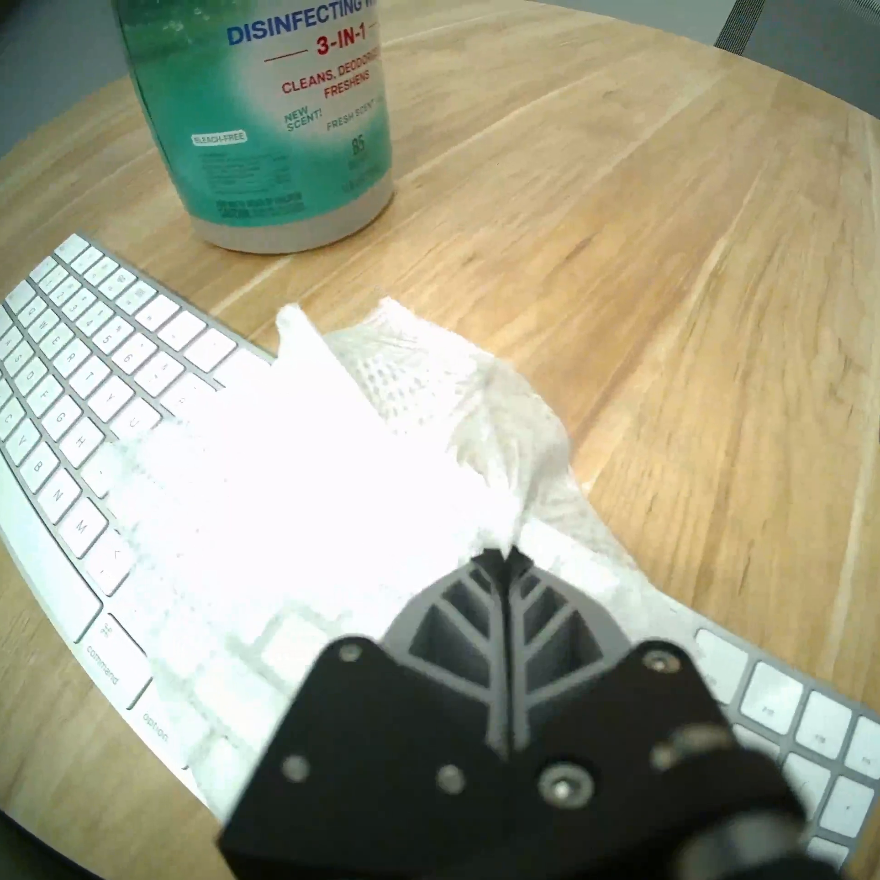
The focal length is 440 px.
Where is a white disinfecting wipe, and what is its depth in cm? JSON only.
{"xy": [283, 517], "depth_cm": 12.8}
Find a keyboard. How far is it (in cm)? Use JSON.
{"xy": [92, 354], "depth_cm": 15.4}
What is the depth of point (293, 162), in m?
0.162
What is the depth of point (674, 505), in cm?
14.7
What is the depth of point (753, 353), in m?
0.187
